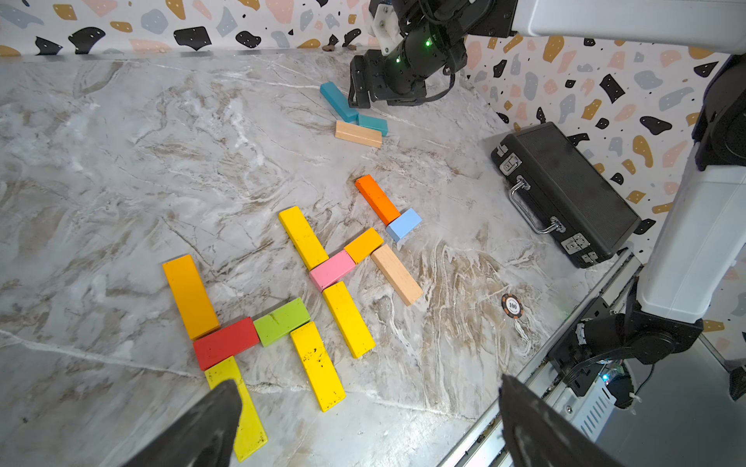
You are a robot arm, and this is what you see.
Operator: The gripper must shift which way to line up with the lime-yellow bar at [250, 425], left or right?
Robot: left
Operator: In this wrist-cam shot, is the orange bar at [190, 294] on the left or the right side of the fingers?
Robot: left
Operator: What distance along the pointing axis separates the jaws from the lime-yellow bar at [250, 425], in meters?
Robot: approximately 0.095 m
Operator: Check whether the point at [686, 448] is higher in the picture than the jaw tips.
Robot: no
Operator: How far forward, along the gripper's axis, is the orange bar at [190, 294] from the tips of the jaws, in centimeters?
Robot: approximately 17.7 cm
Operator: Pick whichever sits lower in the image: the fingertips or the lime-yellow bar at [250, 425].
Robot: the lime-yellow bar at [250, 425]
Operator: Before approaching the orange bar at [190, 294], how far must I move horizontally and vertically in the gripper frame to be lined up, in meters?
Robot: left: 0.201 m, down: 0.094 m
